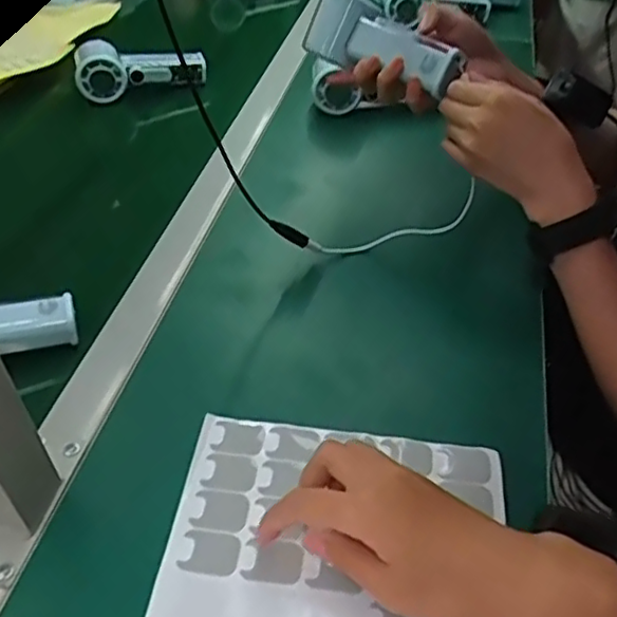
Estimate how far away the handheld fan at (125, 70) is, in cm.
79.6
